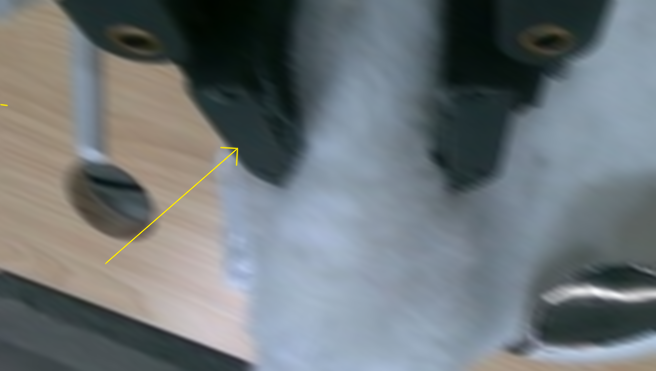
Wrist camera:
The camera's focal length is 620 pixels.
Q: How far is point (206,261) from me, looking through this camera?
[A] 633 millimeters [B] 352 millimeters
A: B
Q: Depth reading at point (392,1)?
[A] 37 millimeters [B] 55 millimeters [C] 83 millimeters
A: C
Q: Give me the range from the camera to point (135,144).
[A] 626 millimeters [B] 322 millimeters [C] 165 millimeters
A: B
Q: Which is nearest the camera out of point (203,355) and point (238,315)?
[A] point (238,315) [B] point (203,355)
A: A
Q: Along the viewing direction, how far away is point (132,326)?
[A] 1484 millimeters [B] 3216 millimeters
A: A
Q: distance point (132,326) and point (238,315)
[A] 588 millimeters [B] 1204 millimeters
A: B
